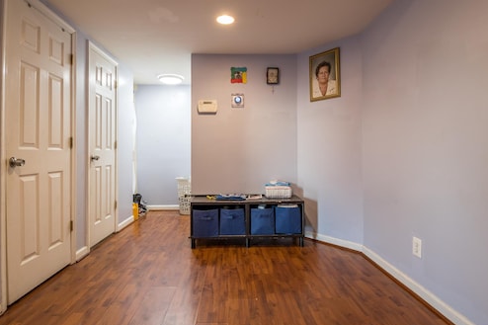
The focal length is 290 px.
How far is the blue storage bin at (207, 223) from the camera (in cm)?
295.9
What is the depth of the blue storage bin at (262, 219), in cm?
299.6
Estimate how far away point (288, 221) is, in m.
2.998
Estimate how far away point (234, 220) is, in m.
2.979
